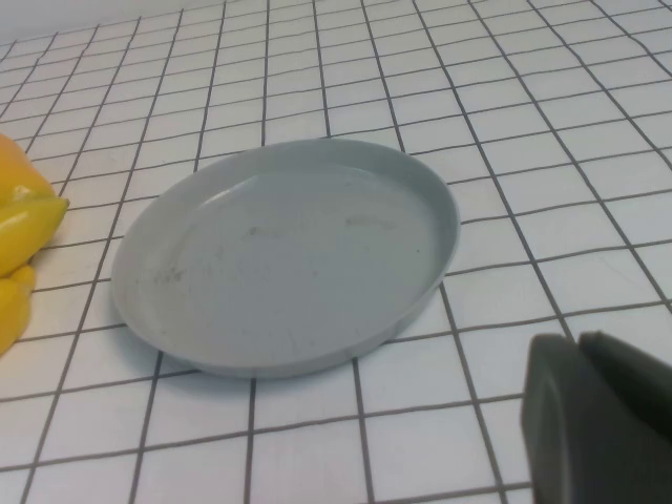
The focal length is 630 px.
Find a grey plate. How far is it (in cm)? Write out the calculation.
Position in the image: (288, 257)
Edges: (114, 294), (457, 225)
Apparent span = √((457 - 114)² + (294 - 225)²) = 350 px
Physical span ≈ 18.6 cm
Distance = focal length × physical span / apparent span = 630 × 18.6 / 350 = 33.5 cm
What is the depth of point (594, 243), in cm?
33.3
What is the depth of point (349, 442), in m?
0.266
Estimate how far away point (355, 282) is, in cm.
33.5
